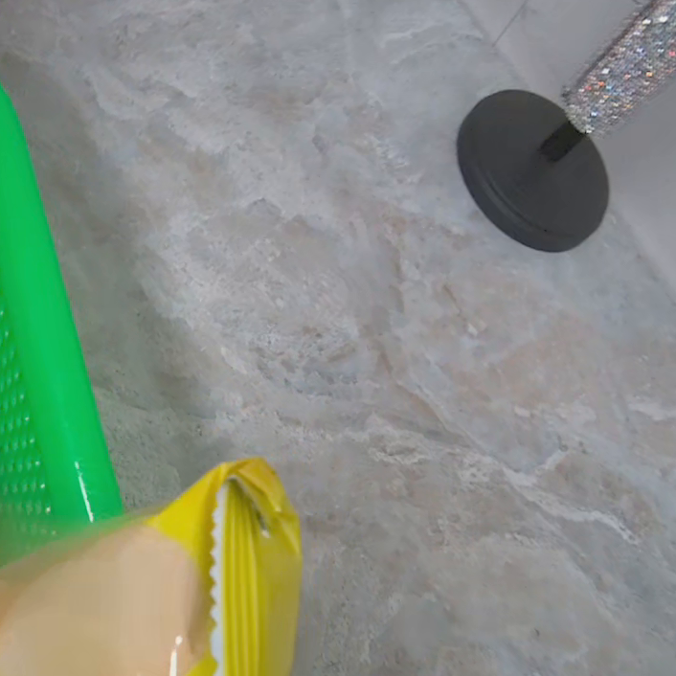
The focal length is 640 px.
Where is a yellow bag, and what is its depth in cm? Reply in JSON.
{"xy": [101, 662], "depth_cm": 10.9}
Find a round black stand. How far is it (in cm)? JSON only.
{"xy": [534, 170], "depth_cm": 42.3}
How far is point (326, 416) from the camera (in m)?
0.337
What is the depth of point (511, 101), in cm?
44.3
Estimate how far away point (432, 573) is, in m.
0.325
